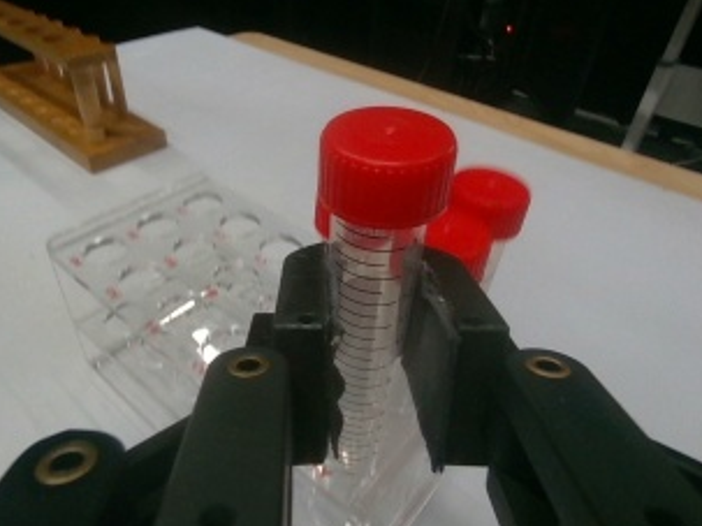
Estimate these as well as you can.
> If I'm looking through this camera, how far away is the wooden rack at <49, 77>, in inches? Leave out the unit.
18.6
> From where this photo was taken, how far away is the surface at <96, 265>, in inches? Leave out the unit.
7.1
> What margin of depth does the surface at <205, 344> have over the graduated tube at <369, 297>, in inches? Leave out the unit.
3.1
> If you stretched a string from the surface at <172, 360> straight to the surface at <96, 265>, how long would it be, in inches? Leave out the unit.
2.1
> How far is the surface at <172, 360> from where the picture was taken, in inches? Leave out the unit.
6.2
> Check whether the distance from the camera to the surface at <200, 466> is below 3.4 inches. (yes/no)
Yes
